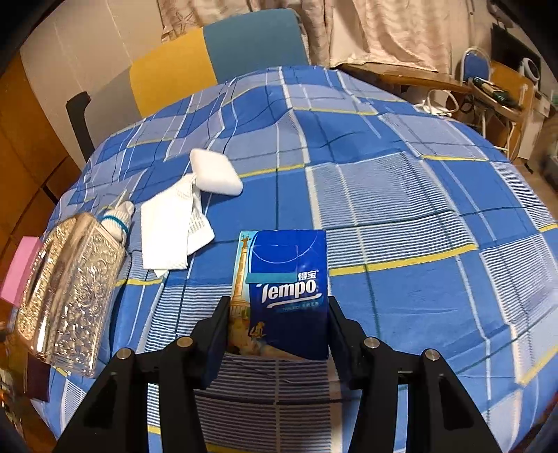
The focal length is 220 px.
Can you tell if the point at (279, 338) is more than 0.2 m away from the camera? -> no
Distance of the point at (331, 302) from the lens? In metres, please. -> 0.107 m
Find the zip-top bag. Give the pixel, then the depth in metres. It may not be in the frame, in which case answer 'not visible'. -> not visible
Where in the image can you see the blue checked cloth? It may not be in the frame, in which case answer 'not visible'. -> (401, 195)
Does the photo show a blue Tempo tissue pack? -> yes
